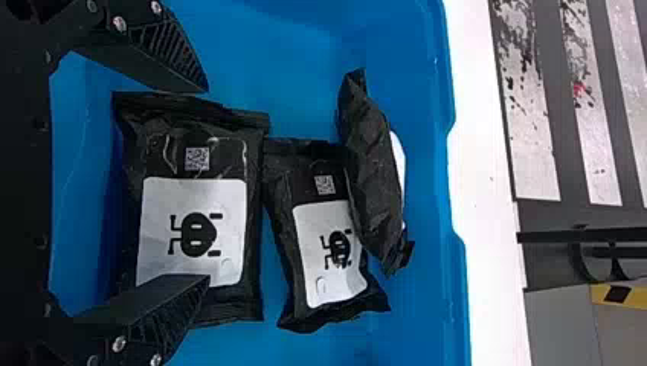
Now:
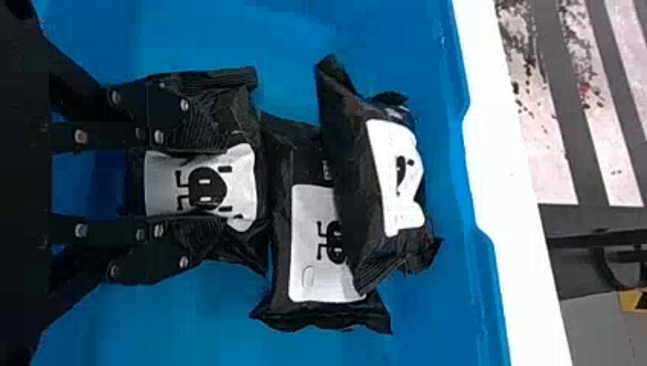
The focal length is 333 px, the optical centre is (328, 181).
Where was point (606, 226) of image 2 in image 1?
[585, 222]
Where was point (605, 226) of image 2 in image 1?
[584, 222]
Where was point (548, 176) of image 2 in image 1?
[534, 172]
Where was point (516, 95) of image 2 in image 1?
[510, 90]
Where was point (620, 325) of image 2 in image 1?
[587, 315]
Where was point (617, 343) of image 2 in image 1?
[583, 332]
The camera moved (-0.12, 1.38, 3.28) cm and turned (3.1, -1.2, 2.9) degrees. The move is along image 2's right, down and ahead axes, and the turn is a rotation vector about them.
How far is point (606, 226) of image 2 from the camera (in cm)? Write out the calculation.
In image 1: (585, 222)
Lens distortion: small
With the camera's turn undone = (585, 222) rotated by (-3.1, 1.2, -2.9) degrees = (600, 228)
Parallax in x = 600 - 606 = -6 px, too small to triangulate
Estimated depth ≈ 173.2 cm
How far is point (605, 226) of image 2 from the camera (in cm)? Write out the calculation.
In image 1: (584, 222)
Lens distortion: small
With the camera's turn undone = (584, 222) rotated by (-3.1, 1.2, -2.9) degrees = (599, 228)
Parallax in x = 599 - 605 = -6 px, too small to triangulate
Estimated depth ≈ 172.3 cm
